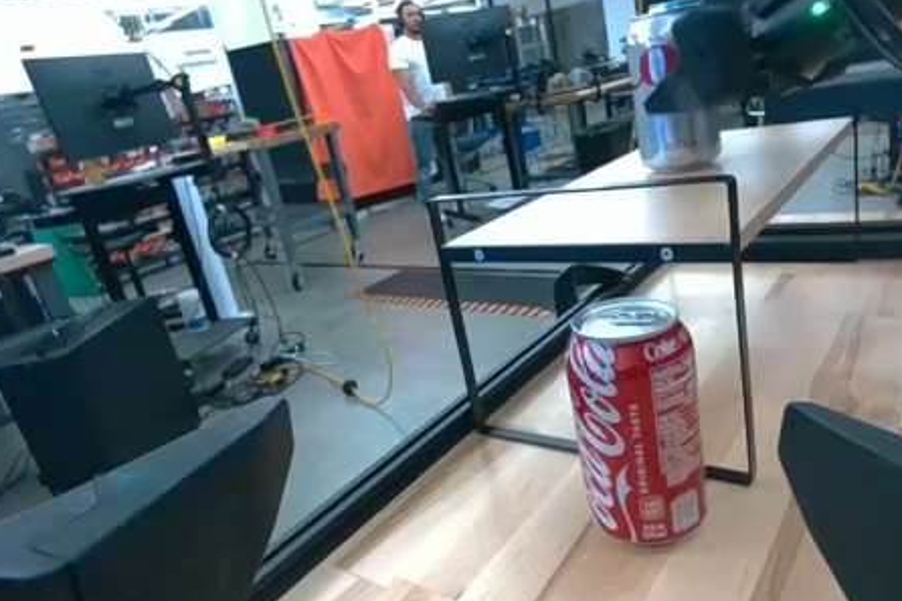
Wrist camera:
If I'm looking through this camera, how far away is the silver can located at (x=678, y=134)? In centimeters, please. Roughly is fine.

56

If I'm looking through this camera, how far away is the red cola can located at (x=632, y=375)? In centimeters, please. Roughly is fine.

31

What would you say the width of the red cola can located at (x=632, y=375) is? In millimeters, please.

60

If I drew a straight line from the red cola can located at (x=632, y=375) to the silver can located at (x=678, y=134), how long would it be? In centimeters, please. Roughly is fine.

32

